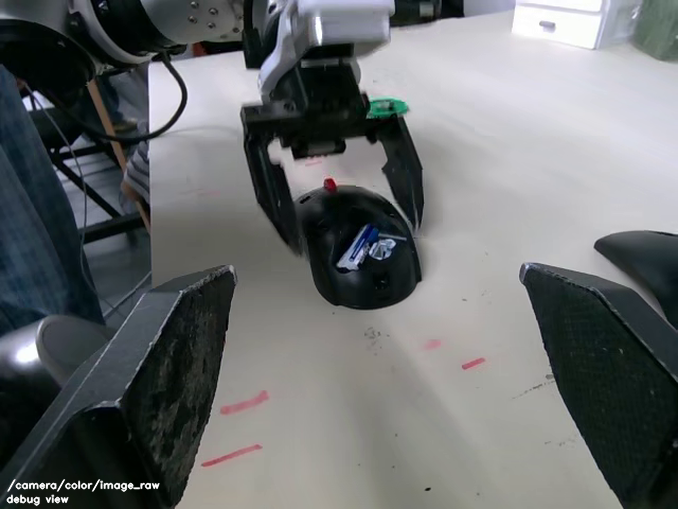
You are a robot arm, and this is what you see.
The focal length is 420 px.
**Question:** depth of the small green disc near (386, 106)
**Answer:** About 272mm.

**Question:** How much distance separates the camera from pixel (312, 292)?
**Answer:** About 226mm.

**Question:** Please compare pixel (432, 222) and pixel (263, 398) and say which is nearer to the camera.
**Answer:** Pixel (263, 398).

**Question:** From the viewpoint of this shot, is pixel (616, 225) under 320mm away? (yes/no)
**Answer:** Yes.

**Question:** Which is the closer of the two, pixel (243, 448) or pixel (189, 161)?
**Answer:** Pixel (243, 448).

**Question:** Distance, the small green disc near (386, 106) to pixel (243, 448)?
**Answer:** About 214mm.

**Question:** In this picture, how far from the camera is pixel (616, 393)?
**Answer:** About 69mm.

